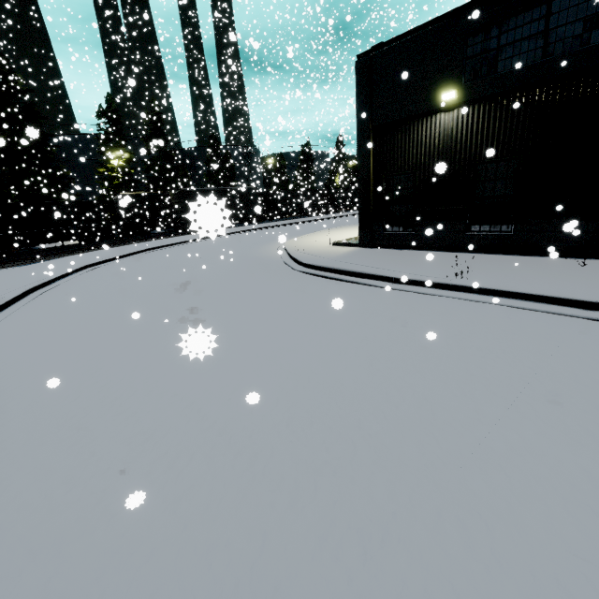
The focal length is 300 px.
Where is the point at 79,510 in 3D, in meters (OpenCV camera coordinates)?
(-2.10, 2.01, 2.85)

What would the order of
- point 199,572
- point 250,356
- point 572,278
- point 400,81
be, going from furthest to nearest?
point 400,81
point 572,278
point 250,356
point 199,572

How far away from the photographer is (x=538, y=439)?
3.19 metres

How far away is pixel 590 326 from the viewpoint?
556cm

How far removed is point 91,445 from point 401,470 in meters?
3.61

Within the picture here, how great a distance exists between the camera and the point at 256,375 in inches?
192

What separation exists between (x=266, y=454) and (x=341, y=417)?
102 centimetres

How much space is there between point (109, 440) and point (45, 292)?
467 inches

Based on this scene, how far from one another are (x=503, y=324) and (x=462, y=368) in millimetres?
2133

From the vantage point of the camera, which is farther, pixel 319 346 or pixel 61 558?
pixel 319 346

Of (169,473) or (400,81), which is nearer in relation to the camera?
(169,473)

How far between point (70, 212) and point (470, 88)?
3347 cm

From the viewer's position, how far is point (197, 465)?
3230 millimetres

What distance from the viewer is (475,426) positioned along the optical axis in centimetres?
345

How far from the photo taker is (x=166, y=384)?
4.83 m

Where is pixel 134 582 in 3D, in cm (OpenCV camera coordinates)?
(-124, 212, 225)

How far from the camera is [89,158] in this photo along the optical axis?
39969 millimetres

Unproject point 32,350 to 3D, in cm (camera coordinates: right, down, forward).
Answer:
(-589, 112, 660)

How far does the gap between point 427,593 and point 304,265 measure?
10.8m

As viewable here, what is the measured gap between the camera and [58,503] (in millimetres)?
2938

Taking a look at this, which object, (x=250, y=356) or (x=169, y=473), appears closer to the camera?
(x=169, y=473)

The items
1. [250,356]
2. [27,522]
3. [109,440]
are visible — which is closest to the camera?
[27,522]

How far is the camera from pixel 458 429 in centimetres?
343
